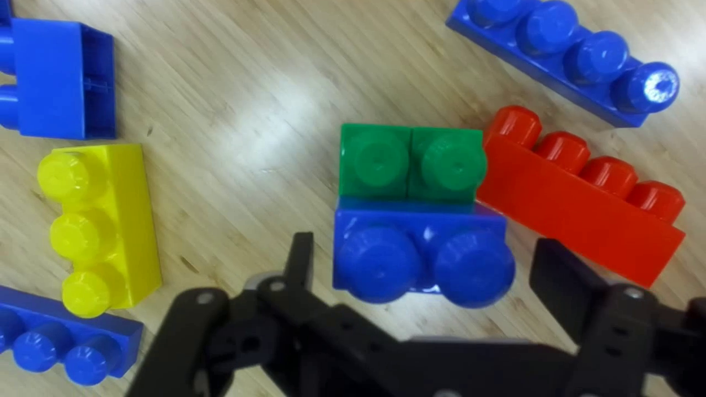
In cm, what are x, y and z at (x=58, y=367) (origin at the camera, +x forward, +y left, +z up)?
(29.2, 21.2, -12.1)

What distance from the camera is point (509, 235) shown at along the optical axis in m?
0.268

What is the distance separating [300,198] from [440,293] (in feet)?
0.457

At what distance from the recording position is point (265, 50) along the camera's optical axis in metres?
0.249

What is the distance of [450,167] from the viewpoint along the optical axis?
16.7cm

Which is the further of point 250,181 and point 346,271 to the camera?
point 250,181

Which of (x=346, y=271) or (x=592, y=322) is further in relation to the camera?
(x=346, y=271)

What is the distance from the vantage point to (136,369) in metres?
0.289

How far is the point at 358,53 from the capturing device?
24.8 cm

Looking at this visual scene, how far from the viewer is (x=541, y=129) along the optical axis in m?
0.256

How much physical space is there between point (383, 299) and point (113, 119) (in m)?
0.217

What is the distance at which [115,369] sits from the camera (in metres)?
0.262

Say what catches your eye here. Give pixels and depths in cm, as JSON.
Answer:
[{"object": "chunky blue plastic block", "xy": [422, 251], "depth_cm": 14.7}]

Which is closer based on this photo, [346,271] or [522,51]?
[346,271]

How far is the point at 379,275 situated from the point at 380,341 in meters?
0.049

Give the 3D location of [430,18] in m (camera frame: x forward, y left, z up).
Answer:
(0.243, -0.047, 0.109)

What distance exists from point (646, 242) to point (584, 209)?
0.142 feet

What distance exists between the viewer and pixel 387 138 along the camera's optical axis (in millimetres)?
167
